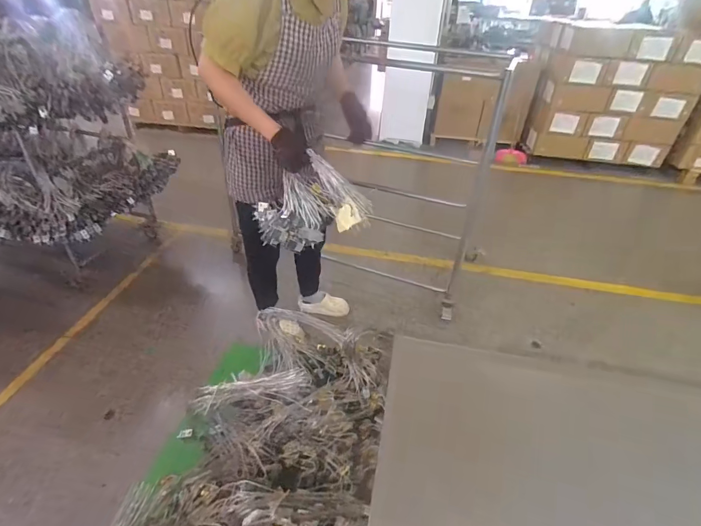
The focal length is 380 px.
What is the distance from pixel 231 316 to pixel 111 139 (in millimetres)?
1140

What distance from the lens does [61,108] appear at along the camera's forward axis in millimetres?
1530

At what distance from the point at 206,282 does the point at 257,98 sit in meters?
1.191

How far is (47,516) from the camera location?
3.731ft

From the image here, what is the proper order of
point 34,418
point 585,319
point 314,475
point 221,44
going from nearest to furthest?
point 221,44, point 314,475, point 34,418, point 585,319

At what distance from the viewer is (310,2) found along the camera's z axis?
968mm

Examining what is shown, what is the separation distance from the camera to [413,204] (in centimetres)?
219.5

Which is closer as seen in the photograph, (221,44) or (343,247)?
(221,44)

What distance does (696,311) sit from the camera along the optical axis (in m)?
1.803

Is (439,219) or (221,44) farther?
(439,219)

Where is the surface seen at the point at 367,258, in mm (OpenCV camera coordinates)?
(95, -27, 2174)

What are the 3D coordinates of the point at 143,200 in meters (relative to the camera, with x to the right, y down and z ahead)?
(-1.150, -0.350, 2.118)

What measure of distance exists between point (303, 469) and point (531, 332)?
1.396 metres

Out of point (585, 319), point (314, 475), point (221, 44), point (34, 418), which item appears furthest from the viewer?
point (585, 319)

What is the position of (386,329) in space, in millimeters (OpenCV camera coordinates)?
(168, 310, 1776)

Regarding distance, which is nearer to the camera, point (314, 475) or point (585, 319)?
point (314, 475)

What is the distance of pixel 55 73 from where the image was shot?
147.0 centimetres

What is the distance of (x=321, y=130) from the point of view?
1.322 meters

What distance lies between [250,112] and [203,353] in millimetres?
1021

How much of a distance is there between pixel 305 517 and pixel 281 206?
2.936 ft

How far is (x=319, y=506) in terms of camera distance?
1019mm

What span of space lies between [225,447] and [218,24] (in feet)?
3.776

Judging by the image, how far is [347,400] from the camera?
1293 mm
